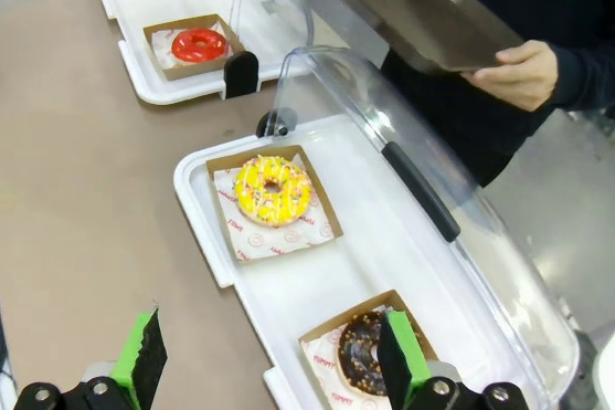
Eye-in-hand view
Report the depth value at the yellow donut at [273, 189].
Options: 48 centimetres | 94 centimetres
48 centimetres
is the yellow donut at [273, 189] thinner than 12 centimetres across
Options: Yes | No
Yes
